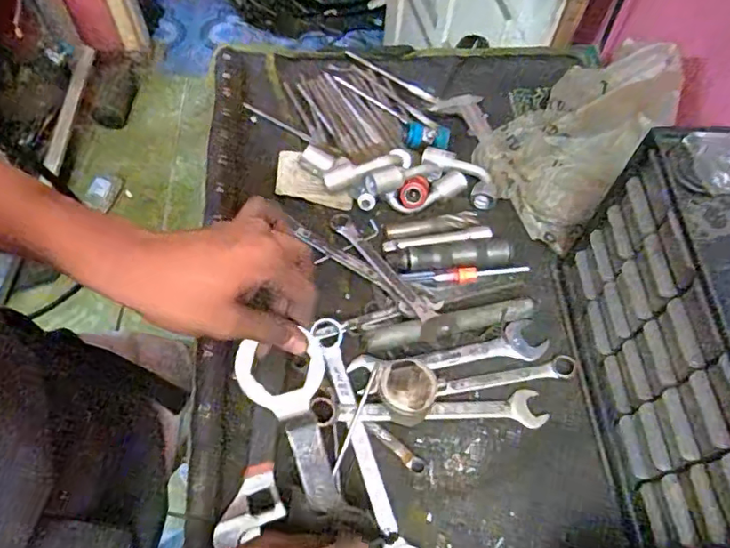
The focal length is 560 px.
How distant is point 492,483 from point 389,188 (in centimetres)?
31.6

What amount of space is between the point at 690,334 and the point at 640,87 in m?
0.29

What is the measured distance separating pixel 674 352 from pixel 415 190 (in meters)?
0.30

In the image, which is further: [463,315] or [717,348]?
[463,315]

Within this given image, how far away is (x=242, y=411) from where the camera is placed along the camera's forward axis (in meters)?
0.52

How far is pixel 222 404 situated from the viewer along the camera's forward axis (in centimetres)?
51.3

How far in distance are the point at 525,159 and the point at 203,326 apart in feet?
1.51

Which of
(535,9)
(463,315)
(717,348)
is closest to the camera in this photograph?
(717,348)

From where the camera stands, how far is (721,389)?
36.8 centimetres

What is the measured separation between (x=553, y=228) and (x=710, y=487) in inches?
11.82

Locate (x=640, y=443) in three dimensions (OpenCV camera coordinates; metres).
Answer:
(0.232, 0.142, 0.467)

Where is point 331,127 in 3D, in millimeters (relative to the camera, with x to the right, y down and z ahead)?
(-41, -179, 682)

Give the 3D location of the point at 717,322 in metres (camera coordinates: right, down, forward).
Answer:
(0.234, 0.032, 0.369)

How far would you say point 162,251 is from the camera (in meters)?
0.34

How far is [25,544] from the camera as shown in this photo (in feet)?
0.97

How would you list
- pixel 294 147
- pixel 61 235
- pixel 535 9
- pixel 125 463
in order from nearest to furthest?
1. pixel 61 235
2. pixel 125 463
3. pixel 294 147
4. pixel 535 9

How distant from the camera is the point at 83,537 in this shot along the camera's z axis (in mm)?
346

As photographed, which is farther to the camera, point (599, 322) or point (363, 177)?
point (363, 177)

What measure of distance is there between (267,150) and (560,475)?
470 millimetres

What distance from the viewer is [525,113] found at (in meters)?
0.69

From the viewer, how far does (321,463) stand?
42.3 cm

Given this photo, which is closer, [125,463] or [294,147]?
[125,463]

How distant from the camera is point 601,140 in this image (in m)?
0.62
